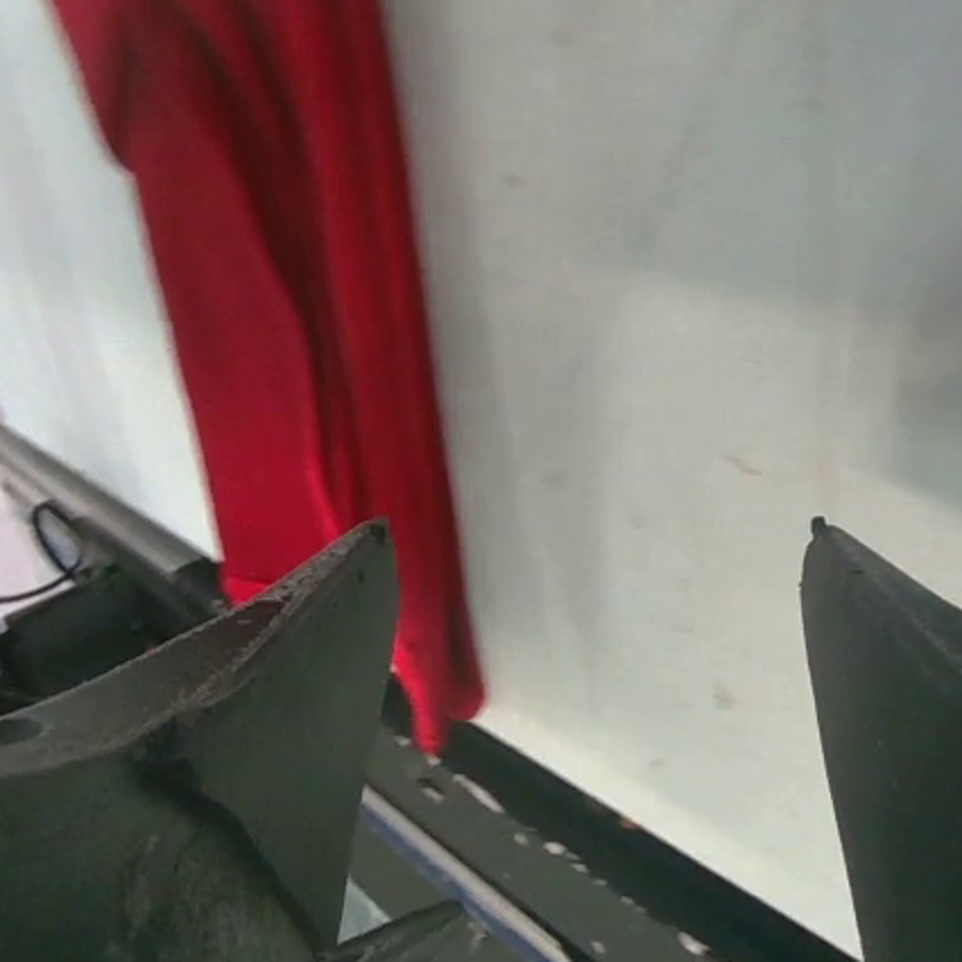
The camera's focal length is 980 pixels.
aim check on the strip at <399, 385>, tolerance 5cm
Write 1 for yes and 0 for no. 0
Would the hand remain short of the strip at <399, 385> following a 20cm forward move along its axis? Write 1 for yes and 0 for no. 0
